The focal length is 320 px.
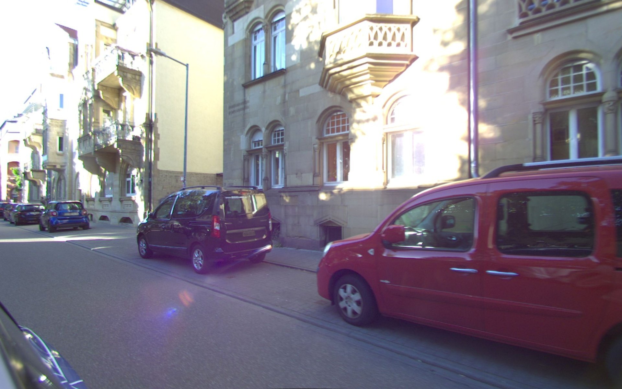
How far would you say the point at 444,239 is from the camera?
10.8 ft

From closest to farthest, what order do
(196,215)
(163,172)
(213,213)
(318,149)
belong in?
(213,213) < (196,215) < (318,149) < (163,172)

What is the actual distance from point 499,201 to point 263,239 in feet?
15.8

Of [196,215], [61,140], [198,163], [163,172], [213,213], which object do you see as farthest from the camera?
[61,140]

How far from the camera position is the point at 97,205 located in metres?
21.2

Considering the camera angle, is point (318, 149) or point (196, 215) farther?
point (318, 149)

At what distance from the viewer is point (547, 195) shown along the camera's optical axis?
2.77 meters

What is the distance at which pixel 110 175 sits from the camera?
2044 cm

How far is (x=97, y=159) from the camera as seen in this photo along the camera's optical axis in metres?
21.1

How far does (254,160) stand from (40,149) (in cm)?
3468

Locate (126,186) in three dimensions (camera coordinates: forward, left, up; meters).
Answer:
(18.87, 10.47, 0.39)

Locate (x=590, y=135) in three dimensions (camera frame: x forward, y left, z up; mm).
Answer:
(10233, -8998, 1779)

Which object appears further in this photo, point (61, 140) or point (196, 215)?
point (61, 140)

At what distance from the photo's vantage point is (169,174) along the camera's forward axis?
17.2 metres

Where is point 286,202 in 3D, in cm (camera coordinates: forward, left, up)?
(963, 59, -27)

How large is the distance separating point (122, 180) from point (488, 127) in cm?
1890

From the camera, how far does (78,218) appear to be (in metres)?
16.4

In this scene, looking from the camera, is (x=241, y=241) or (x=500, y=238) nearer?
(x=500, y=238)

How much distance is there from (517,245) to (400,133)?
524cm

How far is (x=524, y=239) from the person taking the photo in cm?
288

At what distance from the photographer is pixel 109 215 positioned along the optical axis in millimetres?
19432

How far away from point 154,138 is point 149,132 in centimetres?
40

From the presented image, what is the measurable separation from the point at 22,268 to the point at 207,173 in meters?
11.9
